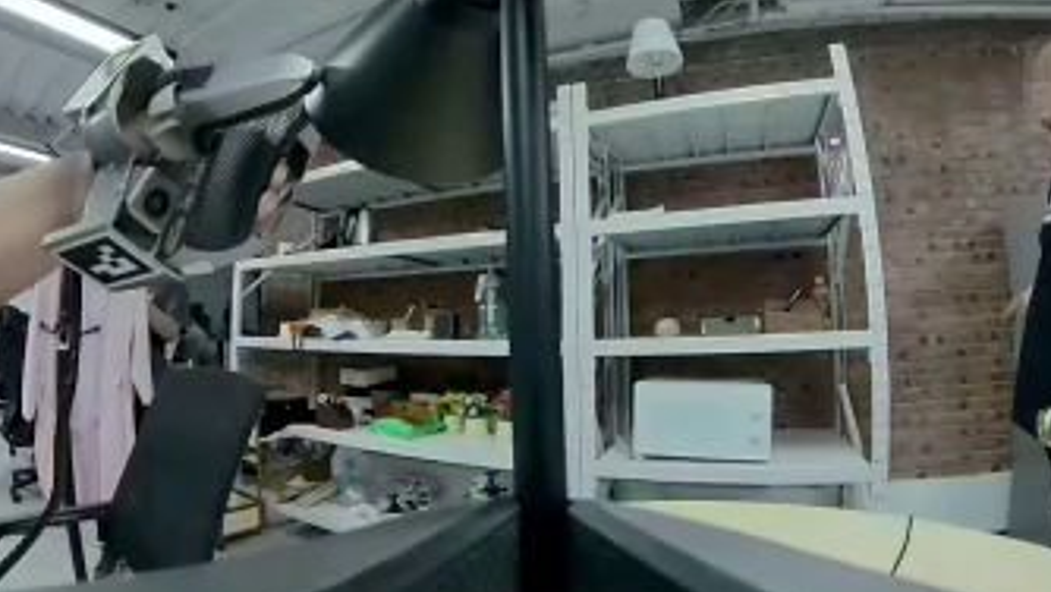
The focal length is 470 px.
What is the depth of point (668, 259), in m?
2.130
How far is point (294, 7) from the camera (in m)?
2.228
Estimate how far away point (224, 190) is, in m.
0.260
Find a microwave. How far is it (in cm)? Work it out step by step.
Location: (696, 420)
Edges: (634, 420), (772, 420)
Size in the image = 772 - 634 = 138 px
Real size ≈ 43.3 cm
Depth = focal length * real size / size in the image = 470 * 43.3 / 138 = 147.5 cm
